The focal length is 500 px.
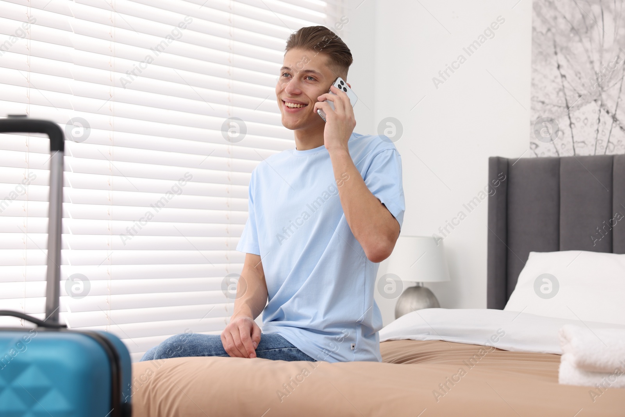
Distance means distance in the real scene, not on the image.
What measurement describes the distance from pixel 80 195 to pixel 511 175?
7.24 ft

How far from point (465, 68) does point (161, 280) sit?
2167 millimetres

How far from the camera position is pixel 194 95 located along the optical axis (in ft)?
8.93

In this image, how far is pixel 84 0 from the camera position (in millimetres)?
2387

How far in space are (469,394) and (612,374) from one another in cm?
26

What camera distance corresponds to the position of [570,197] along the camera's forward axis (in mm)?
2504

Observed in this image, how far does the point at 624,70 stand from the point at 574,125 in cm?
33

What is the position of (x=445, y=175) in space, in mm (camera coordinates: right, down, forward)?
(842, -210, 3174)

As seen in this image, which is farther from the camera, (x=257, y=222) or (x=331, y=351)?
(x=257, y=222)

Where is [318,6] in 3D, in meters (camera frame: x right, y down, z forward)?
(0.04, -1.34, 3.34)

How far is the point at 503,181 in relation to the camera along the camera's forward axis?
2.76m

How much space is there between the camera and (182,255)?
2.62m

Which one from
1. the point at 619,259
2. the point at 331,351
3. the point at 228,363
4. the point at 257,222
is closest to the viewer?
the point at 228,363

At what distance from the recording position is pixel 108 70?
2434 mm

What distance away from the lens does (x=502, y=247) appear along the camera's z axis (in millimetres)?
2721

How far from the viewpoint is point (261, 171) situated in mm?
1520

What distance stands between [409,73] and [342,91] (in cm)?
214

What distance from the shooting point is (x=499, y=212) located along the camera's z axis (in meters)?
2.73

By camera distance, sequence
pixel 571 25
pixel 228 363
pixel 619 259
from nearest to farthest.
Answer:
pixel 228 363, pixel 619 259, pixel 571 25

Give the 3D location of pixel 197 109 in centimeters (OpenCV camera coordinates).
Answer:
(-63, -54, 273)

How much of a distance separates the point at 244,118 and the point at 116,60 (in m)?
0.77

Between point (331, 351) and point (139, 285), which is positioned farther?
point (139, 285)

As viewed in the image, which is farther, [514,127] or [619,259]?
[514,127]
